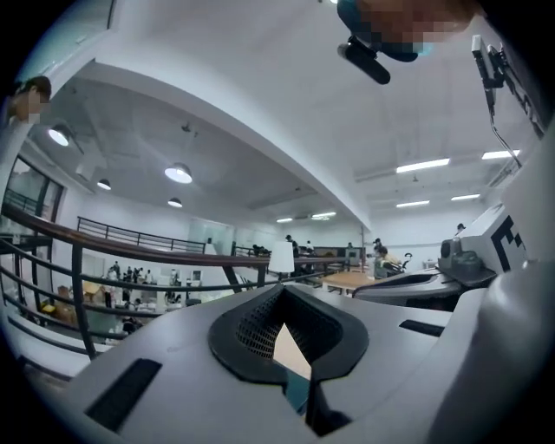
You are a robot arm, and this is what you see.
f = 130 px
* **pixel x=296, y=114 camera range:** 1.72 m
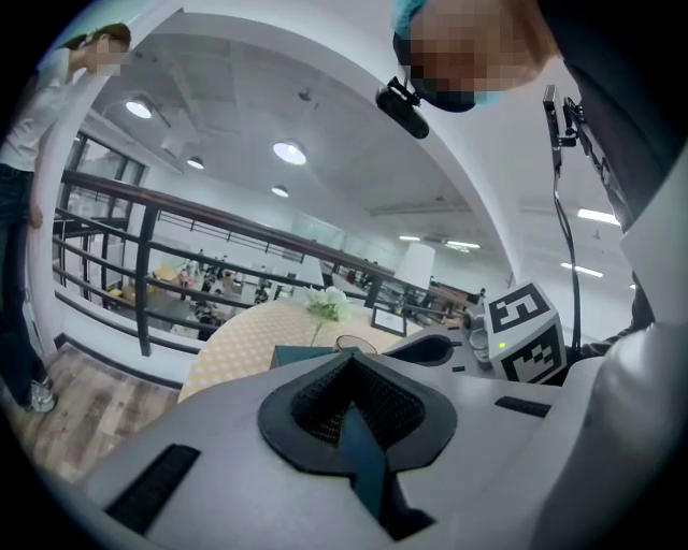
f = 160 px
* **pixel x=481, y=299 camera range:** 2.60 m
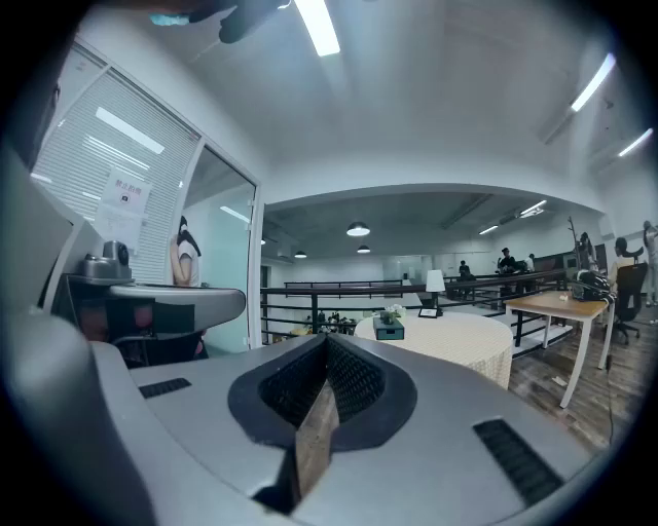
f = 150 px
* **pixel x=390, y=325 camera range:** 0.77 m
